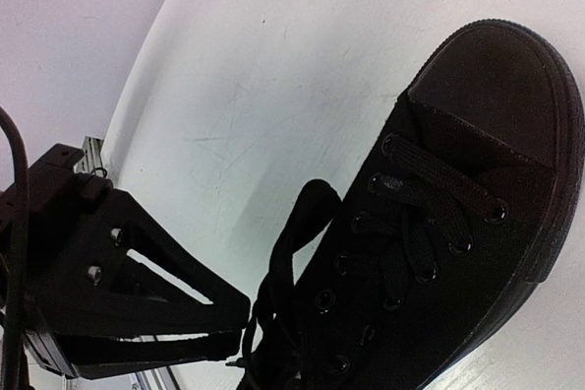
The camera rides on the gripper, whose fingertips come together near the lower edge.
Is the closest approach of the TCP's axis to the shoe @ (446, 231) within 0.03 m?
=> Nope
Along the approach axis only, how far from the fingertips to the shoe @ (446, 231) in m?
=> 0.034 m
